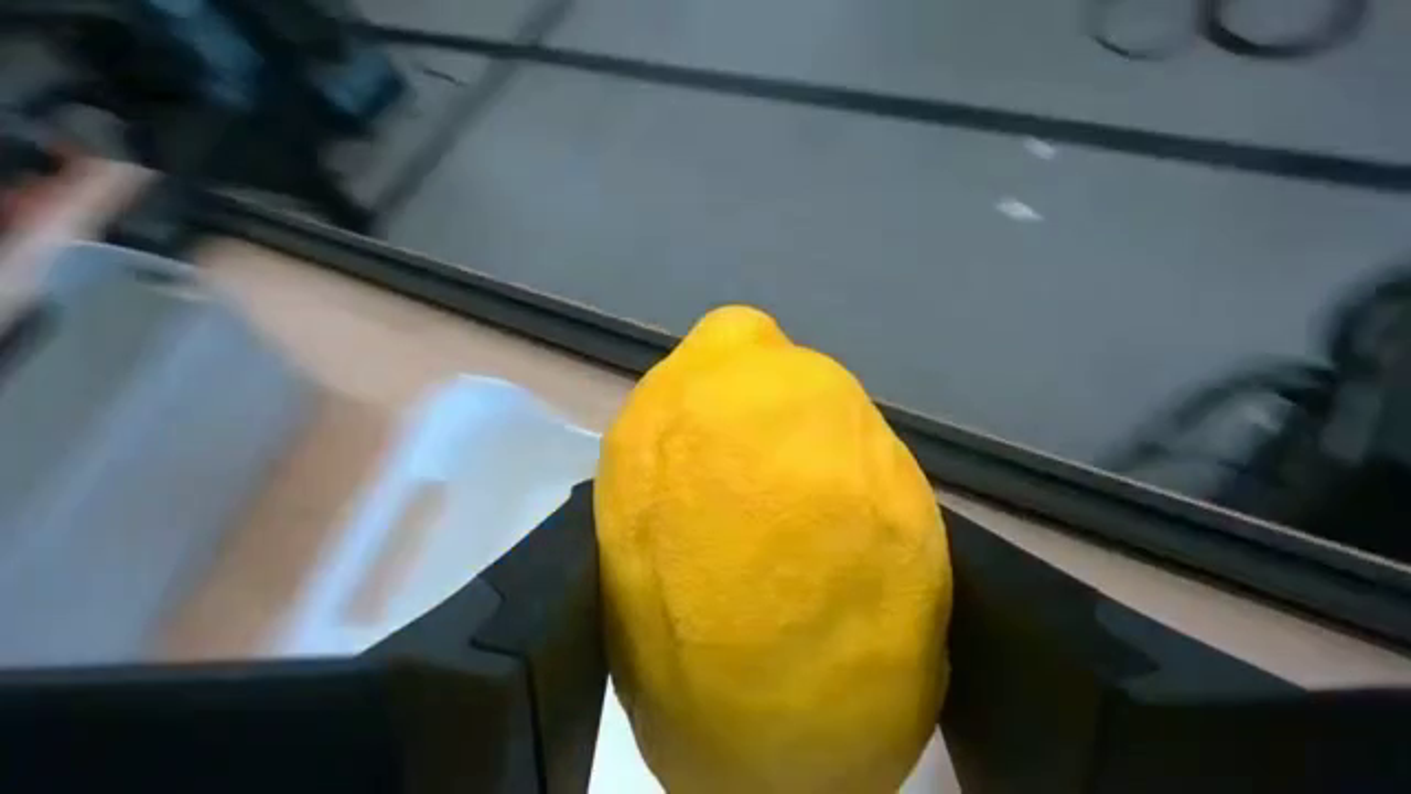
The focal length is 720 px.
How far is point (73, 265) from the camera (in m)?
0.377
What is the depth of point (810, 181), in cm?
153.1
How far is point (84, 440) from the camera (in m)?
0.408
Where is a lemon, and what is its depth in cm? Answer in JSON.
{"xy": [772, 554], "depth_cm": 7.4}
